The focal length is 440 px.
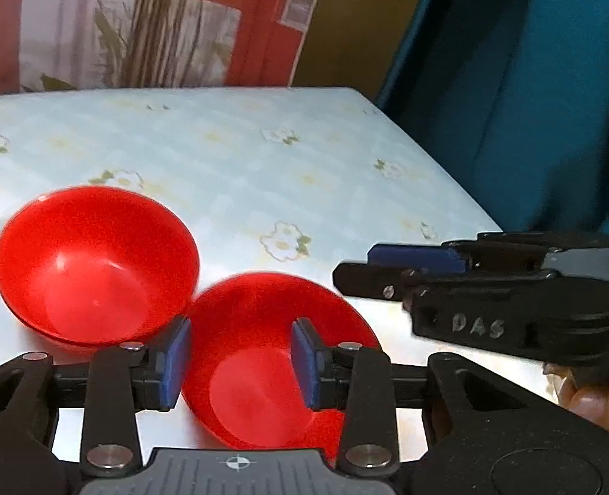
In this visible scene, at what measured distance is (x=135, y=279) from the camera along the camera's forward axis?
25.9 cm

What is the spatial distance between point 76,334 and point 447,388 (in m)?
0.207

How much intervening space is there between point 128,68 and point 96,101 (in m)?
0.117

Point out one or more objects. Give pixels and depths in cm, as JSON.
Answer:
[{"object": "teal curtain", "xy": [571, 32], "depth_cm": 35.9}, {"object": "flowered table", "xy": [248, 154], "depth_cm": 42.5}]

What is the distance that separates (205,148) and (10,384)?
0.363 m

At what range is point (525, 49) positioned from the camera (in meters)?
0.414

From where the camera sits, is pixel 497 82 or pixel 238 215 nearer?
pixel 238 215

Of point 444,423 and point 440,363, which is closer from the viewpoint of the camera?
point 444,423

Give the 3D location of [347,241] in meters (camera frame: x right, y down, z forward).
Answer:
(0.037, -0.005, 0.373)

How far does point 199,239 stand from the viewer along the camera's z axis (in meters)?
0.317

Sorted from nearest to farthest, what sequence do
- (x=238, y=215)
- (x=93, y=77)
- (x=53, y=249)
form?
(x=53, y=249) < (x=238, y=215) < (x=93, y=77)

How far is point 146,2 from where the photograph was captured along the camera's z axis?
453 millimetres

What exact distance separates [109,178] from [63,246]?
0.110 meters

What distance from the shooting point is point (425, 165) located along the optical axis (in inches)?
21.54

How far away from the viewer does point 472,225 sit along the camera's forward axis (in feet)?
1.553

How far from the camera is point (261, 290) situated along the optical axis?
24.2 cm

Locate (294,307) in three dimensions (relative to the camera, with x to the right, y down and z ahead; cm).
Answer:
(-0.5, 3.4, 25.1)

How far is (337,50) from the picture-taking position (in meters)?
0.646
